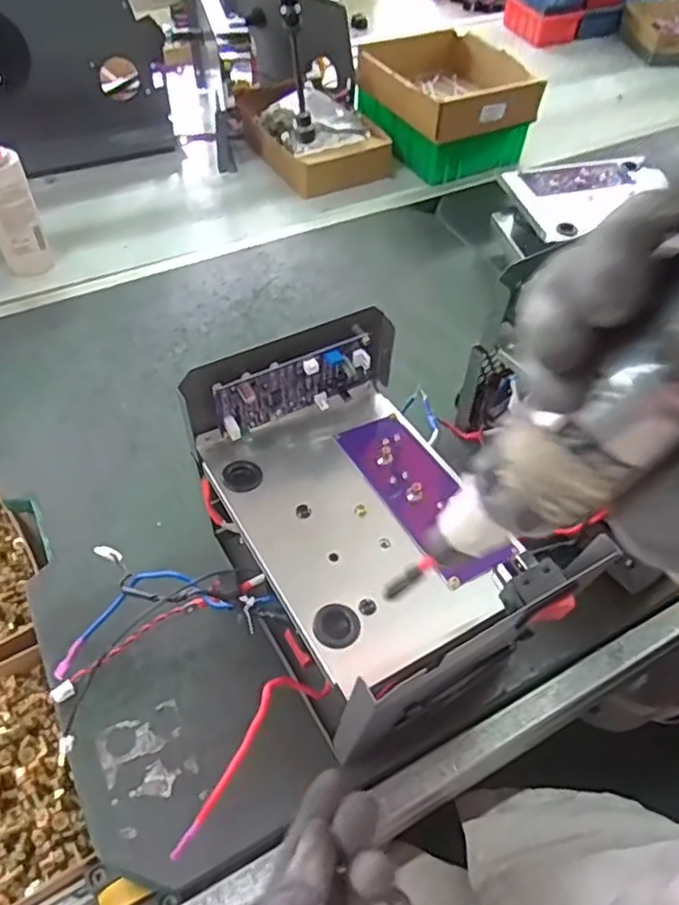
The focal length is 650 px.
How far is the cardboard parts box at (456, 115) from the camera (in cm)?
88.7
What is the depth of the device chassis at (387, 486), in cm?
40.3
